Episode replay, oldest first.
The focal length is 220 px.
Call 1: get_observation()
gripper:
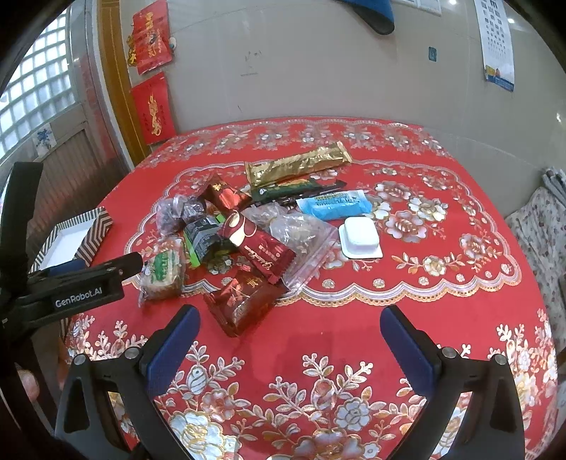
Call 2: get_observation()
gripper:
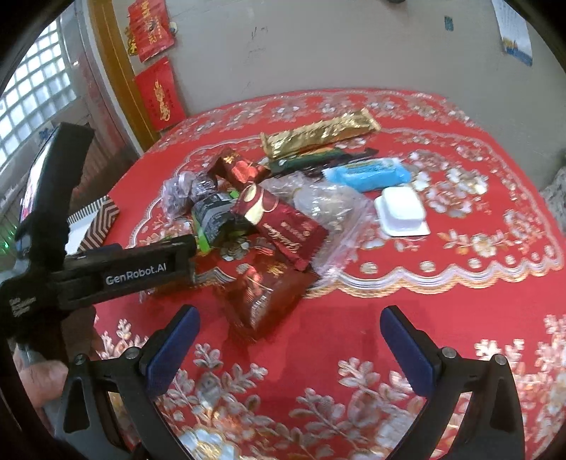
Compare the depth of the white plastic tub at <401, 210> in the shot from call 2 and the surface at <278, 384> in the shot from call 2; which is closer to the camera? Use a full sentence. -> Out of the white plastic tub at <401, 210> in the shot from call 2 and the surface at <278, 384> in the shot from call 2, closest to the camera is the surface at <278, 384> in the shot from call 2.
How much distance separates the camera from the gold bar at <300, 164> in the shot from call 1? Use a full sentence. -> The estimated depth of the gold bar at <300, 164> in the shot from call 1 from the camera is 0.320 m.
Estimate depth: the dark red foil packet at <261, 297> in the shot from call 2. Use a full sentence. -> The estimated depth of the dark red foil packet at <261, 297> in the shot from call 2 from the camera is 0.123 m.
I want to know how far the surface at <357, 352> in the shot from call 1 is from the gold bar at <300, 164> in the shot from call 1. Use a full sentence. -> The distance separating the surface at <357, 352> in the shot from call 1 and the gold bar at <300, 164> in the shot from call 1 is roughly 0.269 m.
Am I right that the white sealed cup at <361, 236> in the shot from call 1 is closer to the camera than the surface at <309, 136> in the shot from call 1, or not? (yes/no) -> yes
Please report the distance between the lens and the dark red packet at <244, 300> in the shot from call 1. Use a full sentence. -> By my estimate, the dark red packet at <244, 300> in the shot from call 1 is 0.158 m from the camera.
